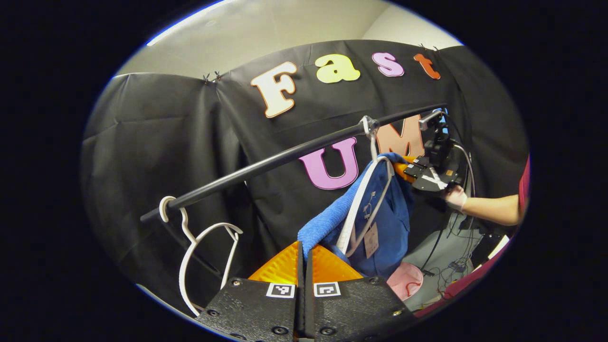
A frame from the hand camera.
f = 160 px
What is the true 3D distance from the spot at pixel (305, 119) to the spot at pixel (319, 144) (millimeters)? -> 516 mm
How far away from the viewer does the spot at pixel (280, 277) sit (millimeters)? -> 77 mm
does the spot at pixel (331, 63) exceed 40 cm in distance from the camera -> Yep
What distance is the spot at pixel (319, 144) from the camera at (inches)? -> 8.1 in
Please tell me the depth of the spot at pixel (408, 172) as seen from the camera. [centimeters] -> 28.7 cm
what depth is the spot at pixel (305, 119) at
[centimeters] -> 66.3 cm
